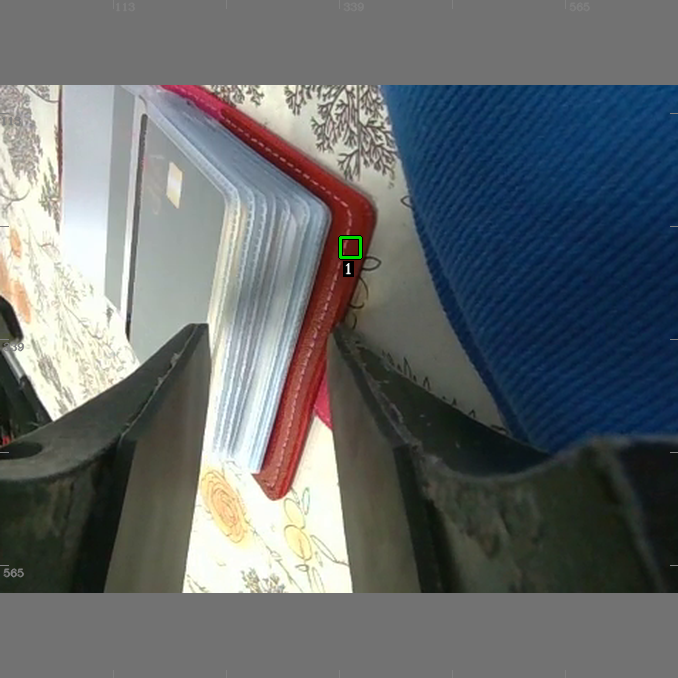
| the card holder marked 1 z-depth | 5 inches. |
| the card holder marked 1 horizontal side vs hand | Right. |
